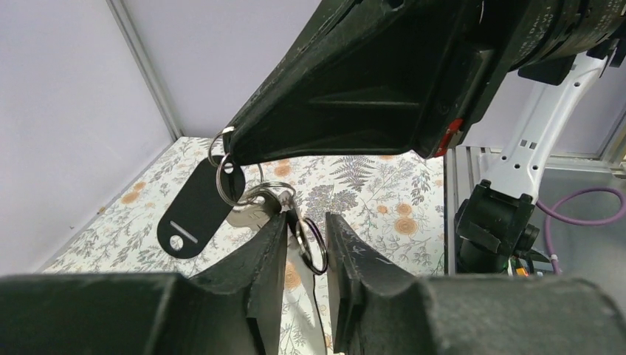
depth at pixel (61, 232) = 646 mm
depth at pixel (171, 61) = 776 mm
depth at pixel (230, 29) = 685 mm
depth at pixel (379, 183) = 650 mm
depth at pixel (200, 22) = 691 mm
